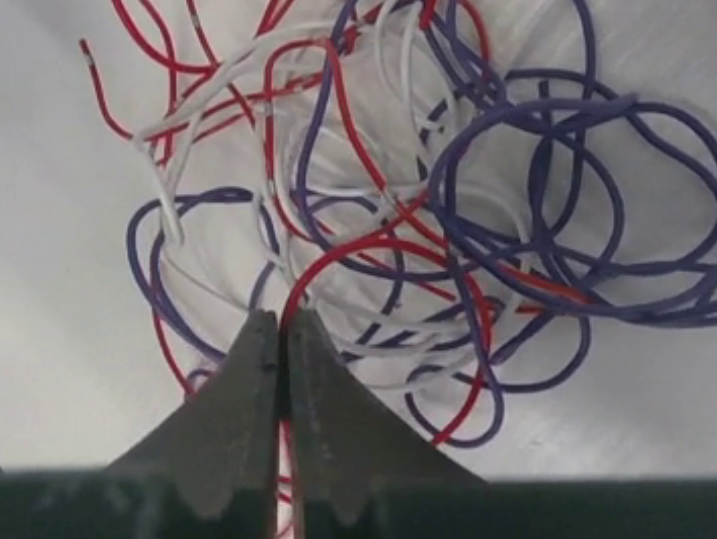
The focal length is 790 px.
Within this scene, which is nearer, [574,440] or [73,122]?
[574,440]

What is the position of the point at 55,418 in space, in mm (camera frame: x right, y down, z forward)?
(-99, 48, 251)

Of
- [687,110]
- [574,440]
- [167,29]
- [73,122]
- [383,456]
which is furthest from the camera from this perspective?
[73,122]

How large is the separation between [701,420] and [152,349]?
0.14 m

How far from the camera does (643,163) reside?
0.517 ft

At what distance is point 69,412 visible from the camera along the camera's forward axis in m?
0.25

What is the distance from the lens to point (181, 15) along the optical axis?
0.20 meters

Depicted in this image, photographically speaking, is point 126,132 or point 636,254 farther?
point 126,132

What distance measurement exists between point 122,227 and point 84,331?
38 mm

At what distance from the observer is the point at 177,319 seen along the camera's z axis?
0.699ft

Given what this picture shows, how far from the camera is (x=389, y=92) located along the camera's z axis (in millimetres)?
177

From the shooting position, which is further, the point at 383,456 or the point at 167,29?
the point at 167,29

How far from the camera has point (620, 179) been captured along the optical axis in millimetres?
160

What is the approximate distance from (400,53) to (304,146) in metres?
0.03

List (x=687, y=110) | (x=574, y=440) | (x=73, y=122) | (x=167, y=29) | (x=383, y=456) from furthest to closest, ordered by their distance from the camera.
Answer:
(x=73, y=122)
(x=167, y=29)
(x=574, y=440)
(x=687, y=110)
(x=383, y=456)

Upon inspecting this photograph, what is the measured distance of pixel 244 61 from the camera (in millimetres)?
176

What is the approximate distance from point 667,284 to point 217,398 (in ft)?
0.33

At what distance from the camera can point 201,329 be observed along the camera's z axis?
0.22 meters

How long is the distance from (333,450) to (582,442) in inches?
4.01

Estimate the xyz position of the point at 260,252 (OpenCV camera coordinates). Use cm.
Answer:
(-2.6, -0.5, 20.3)

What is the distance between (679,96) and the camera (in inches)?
6.02

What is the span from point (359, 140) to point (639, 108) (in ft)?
0.19

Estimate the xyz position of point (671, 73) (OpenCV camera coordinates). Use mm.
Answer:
(59, -37, 153)
